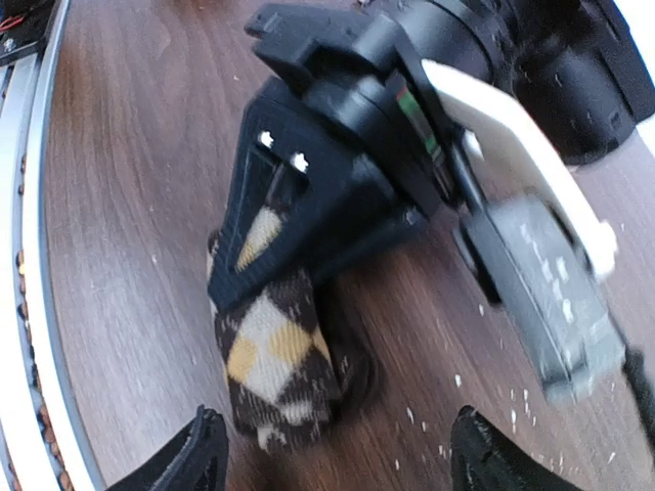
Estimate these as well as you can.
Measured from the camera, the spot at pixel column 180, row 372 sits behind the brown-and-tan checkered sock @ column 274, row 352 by 0.022 meters.
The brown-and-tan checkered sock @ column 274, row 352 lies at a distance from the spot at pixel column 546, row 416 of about 0.158 meters.
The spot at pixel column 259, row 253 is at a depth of 0.117 meters.
